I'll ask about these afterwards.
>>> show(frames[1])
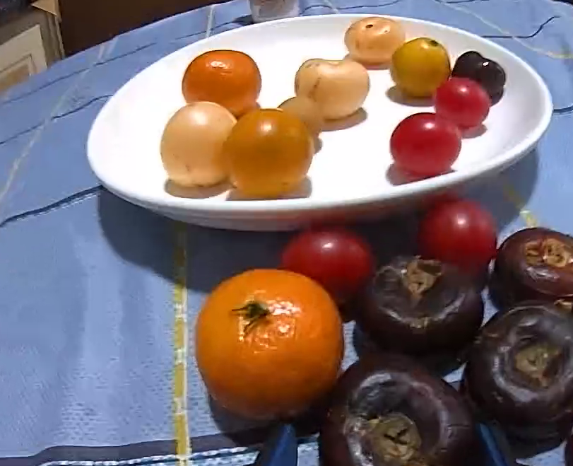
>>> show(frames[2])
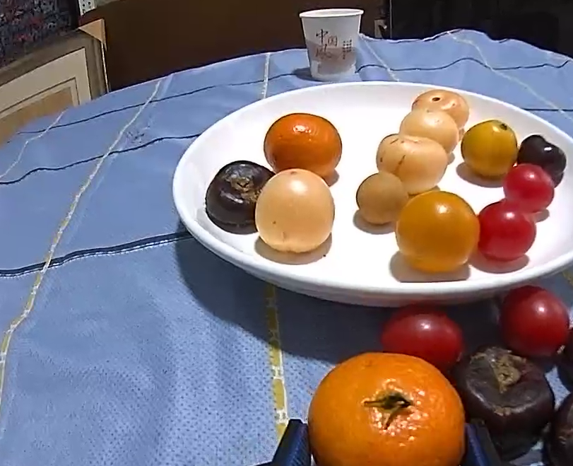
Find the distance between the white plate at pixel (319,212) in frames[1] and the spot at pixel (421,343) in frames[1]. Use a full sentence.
The direct distance between the white plate at pixel (319,212) in frames[1] and the spot at pixel (421,343) in frames[1] works out to 5.4 centimeters.
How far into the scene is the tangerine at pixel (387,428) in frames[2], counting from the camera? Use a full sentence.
From where the picture was taken, the tangerine at pixel (387,428) in frames[2] is about 9.3 centimeters away.
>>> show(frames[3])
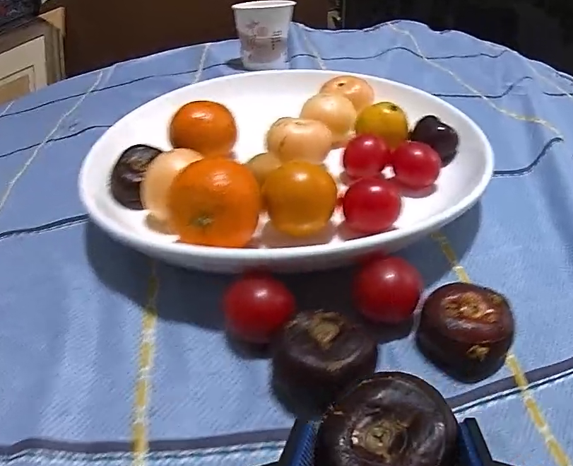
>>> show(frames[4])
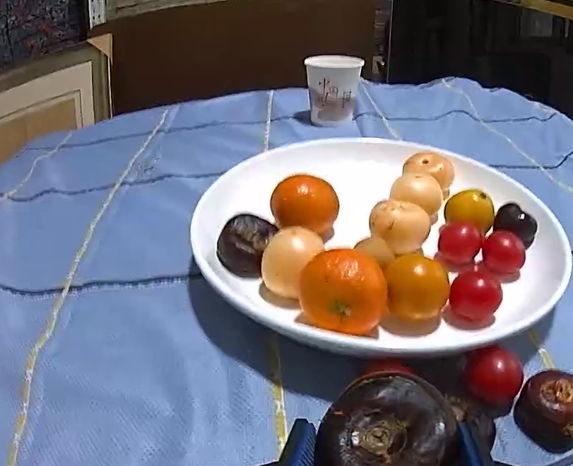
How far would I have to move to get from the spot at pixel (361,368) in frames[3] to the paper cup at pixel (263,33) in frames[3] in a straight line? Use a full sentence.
In the real scene, the spot at pixel (361,368) in frames[3] and the paper cup at pixel (263,33) in frames[3] are separated by 44.6 centimeters, point to point.
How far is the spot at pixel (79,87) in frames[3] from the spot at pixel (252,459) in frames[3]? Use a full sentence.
Taking depth into account, the spot at pixel (79,87) in frames[3] and the spot at pixel (252,459) in frames[3] are 58.9 centimeters apart.
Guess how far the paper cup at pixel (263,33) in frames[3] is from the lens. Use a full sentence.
The paper cup at pixel (263,33) in frames[3] has a depth from the camera of 48.2 centimeters.
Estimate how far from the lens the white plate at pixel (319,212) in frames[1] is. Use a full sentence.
Along the camera's viewing axis, the white plate at pixel (319,212) in frames[1] is 14.3 centimeters out.
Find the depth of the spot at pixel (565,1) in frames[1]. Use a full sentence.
The spot at pixel (565,1) in frames[1] is at a depth of 121.9 centimeters.
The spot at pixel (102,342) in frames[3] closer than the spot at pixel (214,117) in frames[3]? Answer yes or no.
yes
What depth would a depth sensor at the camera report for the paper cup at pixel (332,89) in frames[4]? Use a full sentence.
Looking through the camera, the paper cup at pixel (332,89) in frames[4] is about 51.1 centimeters away.
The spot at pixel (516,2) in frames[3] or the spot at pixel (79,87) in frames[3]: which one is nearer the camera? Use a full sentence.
In the depth comparison of the spot at pixel (516,2) in frames[3] and the spot at pixel (79,87) in frames[3], the closer one is the spot at pixel (79,87) in frames[3].
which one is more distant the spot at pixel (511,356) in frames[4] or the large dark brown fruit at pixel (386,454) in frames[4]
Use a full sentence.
Depth comparison of the spot at pixel (511,356) in frames[4] and the large dark brown fruit at pixel (386,454) in frames[4]: the farther is the spot at pixel (511,356) in frames[4].
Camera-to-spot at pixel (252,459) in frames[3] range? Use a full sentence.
The spot at pixel (252,459) in frames[3] is at a depth of 13.9 centimeters.
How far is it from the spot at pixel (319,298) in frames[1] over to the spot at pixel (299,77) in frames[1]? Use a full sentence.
Measured point to point, the spot at pixel (319,298) in frames[1] and the spot at pixel (299,77) in frames[1] are 14.7 centimeters apart.
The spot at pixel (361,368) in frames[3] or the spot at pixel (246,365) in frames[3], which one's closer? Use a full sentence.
Of the spot at pixel (246,365) in frames[3] and the spot at pixel (361,368) in frames[3], the shallower in depth is the spot at pixel (361,368) in frames[3].
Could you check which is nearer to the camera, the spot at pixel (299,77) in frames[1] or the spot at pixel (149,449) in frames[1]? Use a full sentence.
Checking the spot at pixel (299,77) in frames[1] against the spot at pixel (149,449) in frames[1], the one with less depth is the spot at pixel (149,449) in frames[1].
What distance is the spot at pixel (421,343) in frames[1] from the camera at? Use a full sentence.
In camera coordinates, the spot at pixel (421,343) in frames[1] has a depth of 11.7 centimeters.
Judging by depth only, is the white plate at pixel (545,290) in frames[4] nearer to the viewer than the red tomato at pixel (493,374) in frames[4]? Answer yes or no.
no
